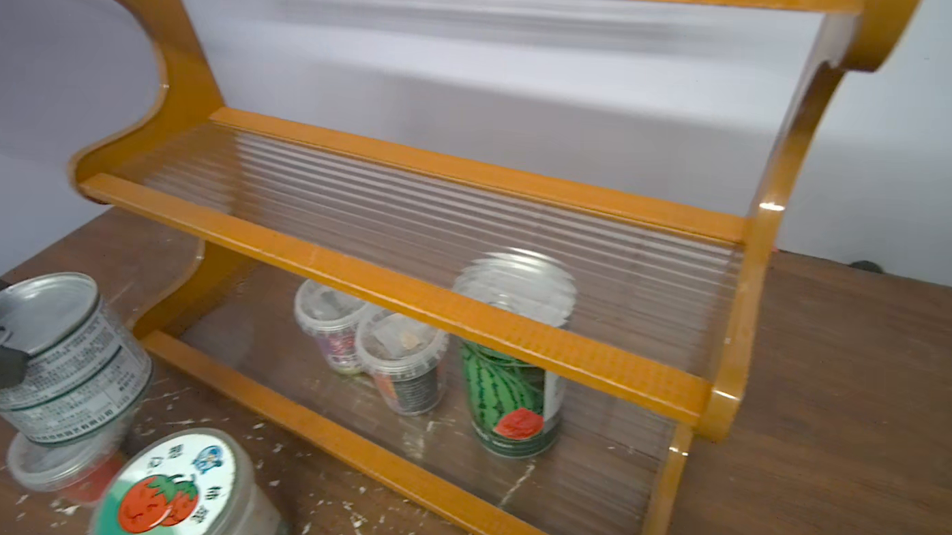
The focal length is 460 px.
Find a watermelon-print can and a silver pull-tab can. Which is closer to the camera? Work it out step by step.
Watermelon-print can: pixel (515, 386), depth ≈ 28.1 cm
Silver pull-tab can: pixel (56, 357), depth ≈ 23.3 cm
Comparison: 23.3 < 28.1
Answer: silver pull-tab can
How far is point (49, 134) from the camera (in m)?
0.613
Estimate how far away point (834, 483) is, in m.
0.329
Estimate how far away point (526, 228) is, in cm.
29.7
